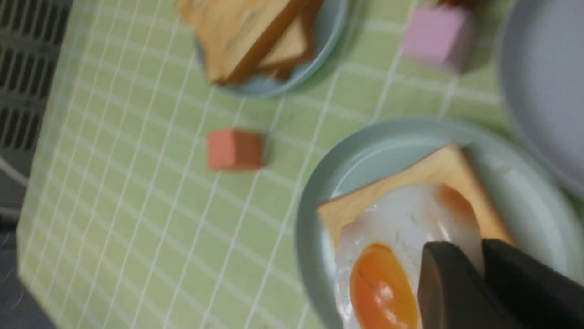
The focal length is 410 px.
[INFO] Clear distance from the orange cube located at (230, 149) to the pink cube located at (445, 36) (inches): 6.3 in
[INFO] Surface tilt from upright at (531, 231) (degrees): 68 deg
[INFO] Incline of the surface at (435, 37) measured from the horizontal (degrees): 8 deg
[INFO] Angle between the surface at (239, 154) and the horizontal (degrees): 84 deg
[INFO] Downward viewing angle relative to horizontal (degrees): 52 deg
